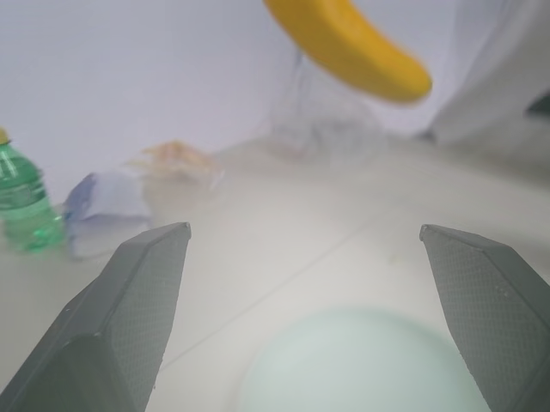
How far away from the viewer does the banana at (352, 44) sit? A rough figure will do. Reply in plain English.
Roughly 19 centimeters.
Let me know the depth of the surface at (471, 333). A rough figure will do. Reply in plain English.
Looks like 8 centimeters.
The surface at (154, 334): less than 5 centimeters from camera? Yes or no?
no
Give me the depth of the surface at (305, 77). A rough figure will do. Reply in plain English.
That's 72 centimeters.
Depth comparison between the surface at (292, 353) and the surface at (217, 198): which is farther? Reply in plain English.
The surface at (217, 198) is the farther one.
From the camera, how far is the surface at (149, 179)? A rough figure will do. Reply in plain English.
Roughly 59 centimeters.
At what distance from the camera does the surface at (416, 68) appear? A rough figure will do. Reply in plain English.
It's roughly 22 centimeters from the lens.
